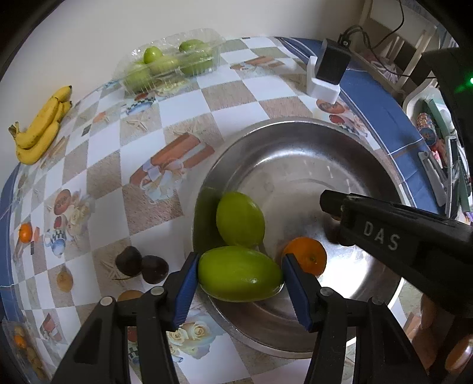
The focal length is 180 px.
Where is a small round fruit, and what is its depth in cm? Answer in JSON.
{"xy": [239, 218], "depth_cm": 14.4}
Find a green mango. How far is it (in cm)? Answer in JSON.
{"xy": [235, 273], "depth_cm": 10.0}
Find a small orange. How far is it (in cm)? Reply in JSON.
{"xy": [309, 252], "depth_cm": 13.4}
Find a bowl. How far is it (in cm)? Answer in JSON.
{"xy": [283, 163], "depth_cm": 19.0}
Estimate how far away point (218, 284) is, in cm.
9.9
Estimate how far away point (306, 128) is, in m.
0.176
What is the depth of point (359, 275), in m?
0.157
